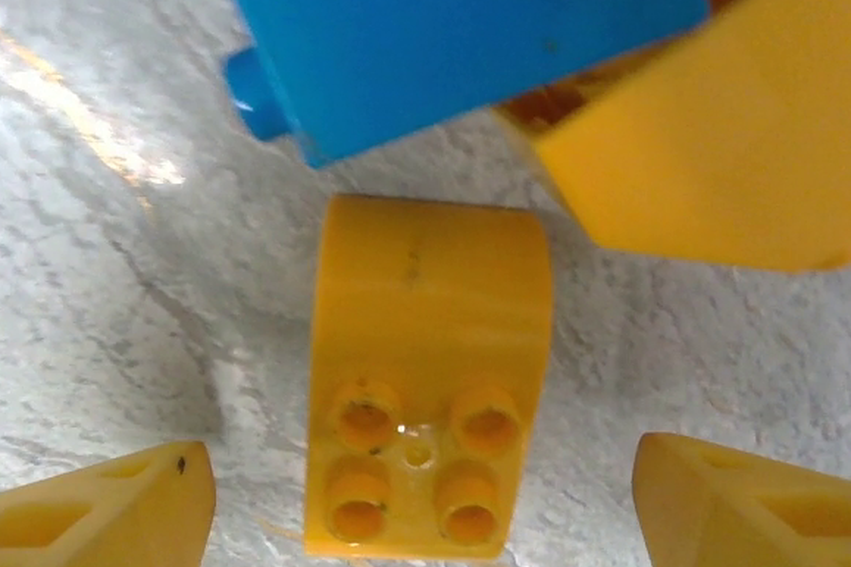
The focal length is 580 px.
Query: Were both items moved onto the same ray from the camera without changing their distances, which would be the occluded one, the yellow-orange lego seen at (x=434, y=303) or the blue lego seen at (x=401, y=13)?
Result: The yellow-orange lego
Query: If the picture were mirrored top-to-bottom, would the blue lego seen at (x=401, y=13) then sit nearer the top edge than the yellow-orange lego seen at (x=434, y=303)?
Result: No
